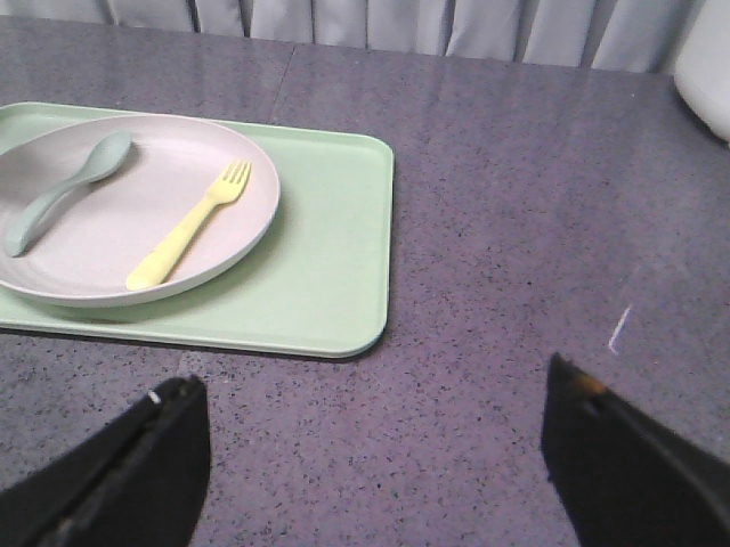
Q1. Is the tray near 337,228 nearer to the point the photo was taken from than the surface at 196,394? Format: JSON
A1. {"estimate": false}

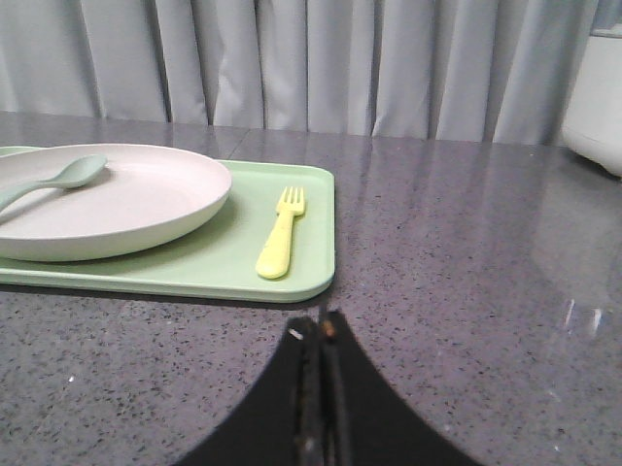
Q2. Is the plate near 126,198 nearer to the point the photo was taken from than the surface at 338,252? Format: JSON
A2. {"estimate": false}

